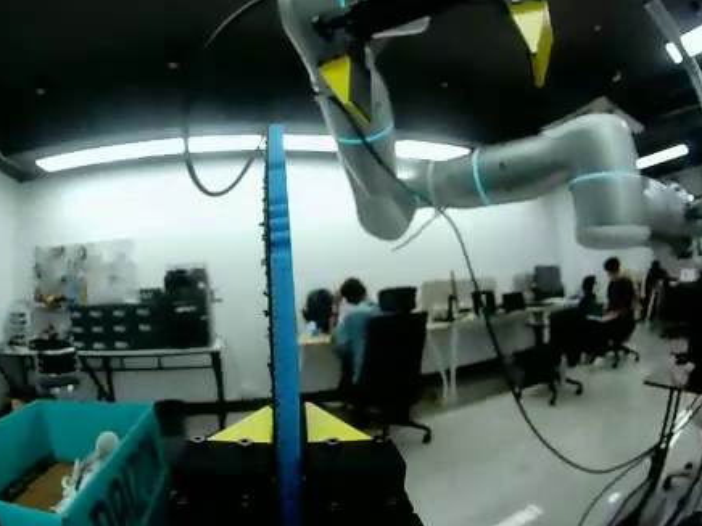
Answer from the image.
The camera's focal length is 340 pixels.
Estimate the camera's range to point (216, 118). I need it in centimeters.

Its depth is about 280.0 cm.

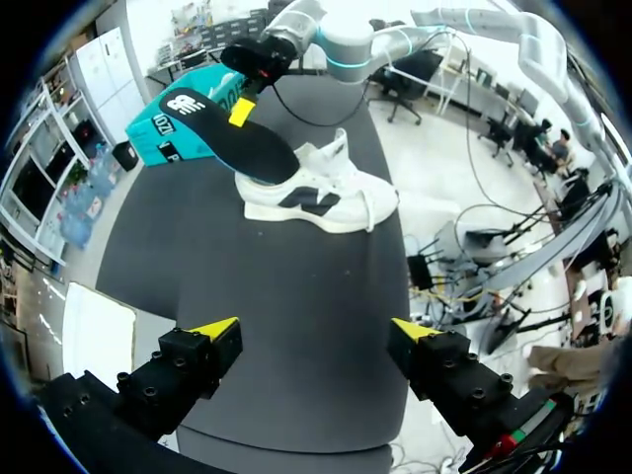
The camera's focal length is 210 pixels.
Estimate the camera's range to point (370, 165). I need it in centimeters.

Its depth is about 45.5 cm.

